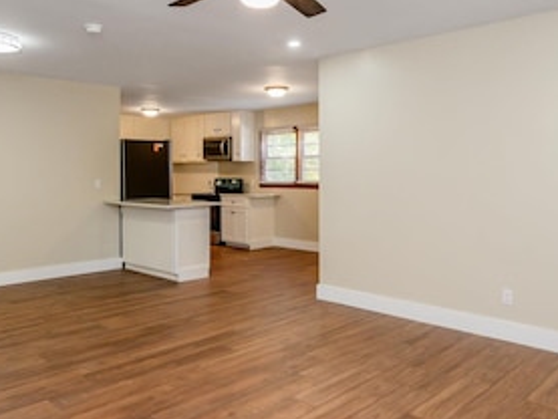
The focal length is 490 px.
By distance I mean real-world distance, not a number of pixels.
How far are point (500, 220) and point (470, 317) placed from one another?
86cm

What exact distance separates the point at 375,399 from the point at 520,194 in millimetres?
2065

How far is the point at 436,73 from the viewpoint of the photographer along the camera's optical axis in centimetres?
433

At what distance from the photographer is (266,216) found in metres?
8.79

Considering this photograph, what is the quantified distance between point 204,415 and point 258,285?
3.18 meters

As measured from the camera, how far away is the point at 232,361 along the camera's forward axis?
353cm

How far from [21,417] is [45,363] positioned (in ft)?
2.63

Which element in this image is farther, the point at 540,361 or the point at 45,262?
the point at 45,262

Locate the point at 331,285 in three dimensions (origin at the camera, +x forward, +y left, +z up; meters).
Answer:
(5.19, -0.53, -0.77)

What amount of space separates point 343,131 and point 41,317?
11.2 feet

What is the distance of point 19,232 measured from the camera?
19.5 ft

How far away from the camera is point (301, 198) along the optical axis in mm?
8539

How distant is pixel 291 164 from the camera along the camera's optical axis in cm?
880

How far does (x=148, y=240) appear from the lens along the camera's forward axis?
641 centimetres

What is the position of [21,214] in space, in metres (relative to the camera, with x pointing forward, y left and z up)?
(5.95, 3.17, -0.04)

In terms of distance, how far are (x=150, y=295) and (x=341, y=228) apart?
2205 millimetres

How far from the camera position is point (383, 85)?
15.3 ft

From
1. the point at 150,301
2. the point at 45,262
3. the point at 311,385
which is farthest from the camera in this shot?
the point at 45,262

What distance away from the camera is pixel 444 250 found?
173 inches

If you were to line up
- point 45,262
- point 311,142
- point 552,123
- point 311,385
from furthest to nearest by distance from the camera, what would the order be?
point 311,142, point 45,262, point 552,123, point 311,385

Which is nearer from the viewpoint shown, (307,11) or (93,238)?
(307,11)

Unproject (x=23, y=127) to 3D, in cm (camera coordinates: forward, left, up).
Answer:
(589, 314, 102)
